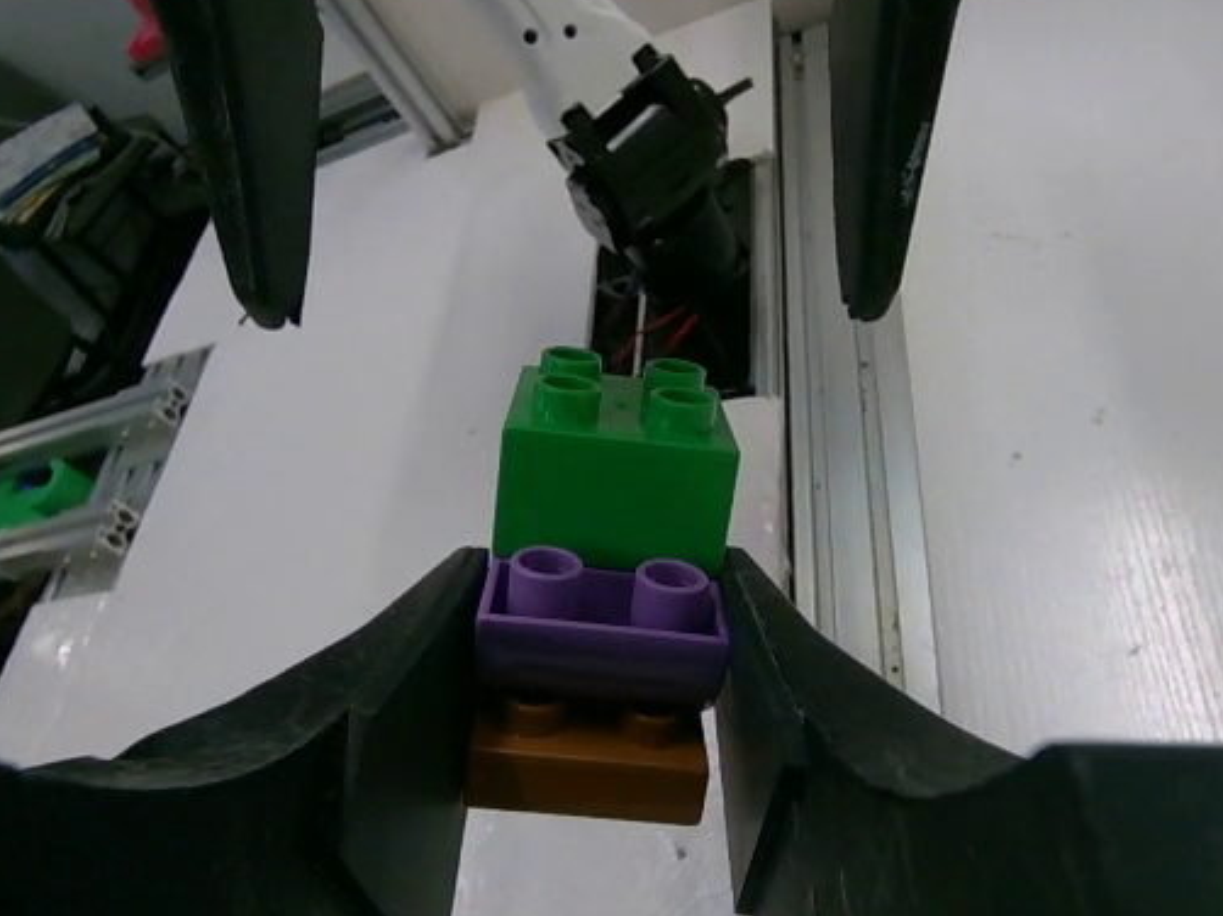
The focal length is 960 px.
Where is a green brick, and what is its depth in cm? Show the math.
Position in the image: (620, 468)
Opposite edges: (503, 449), (736, 475)
Span in the image = sqrt((736 - 503)^2 + (475 - 449)^2) = 234 px
Real span: about 3.1 cm
Depth = focal length * real span / span in the image = 960 * 3.1 / 234 = 12.7 cm
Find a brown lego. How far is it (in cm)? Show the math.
Position in the image: (544, 756)
Opposite edges: (584, 814), (593, 705)
Span in the image = sqrt((593 - 584)^2 + (814 - 705)^2) = 109 px
Real span: about 1.4 cm
Depth = focal length * real span / span in the image = 960 * 1.4 / 109 = 12.3 cm
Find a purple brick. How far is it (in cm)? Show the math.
Position in the image: (576, 632)
Opposite edges: (596, 696), (610, 570)
Span in the image = sqrt((610 - 596)^2 + (696 - 570)^2) = 127 px
Real span: about 1.7 cm
Depth = focal length * real span / span in the image = 960 * 1.7 / 127 = 12.9 cm
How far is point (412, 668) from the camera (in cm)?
9.5
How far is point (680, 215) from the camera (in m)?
0.531
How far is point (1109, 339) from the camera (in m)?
0.456
